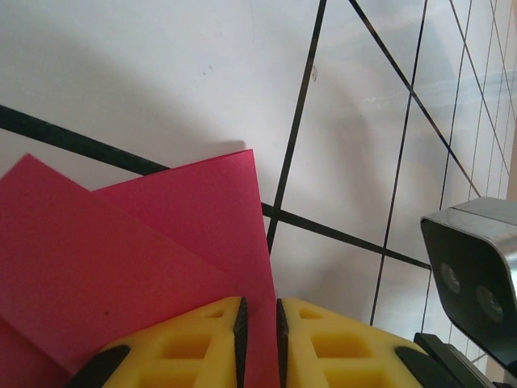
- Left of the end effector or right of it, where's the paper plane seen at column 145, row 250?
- Left
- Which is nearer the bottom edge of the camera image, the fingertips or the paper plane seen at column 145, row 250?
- The fingertips
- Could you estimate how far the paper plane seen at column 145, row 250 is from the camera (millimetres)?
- Around 73 mm
